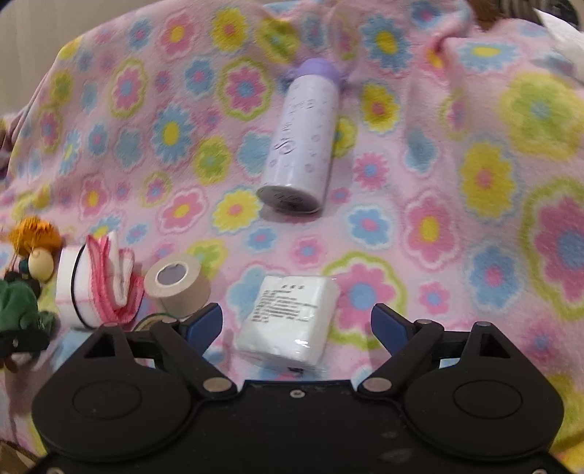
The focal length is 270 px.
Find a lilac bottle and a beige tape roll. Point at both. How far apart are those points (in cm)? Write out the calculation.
Lilac bottle: at (302, 142), depth ≈ 23.7 cm
Beige tape roll: at (177, 280), depth ≈ 18.3 cm
Difference in the image plane ≈ 14.9 cm
Depth difference = 23.7 − 18.3 = 5.4 cm
Distance = √(difference in the image plane² + depth difference²) = √(14.9² + 5.4²) = 15.8 cm
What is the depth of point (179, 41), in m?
0.246
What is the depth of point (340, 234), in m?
0.238
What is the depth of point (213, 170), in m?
0.304
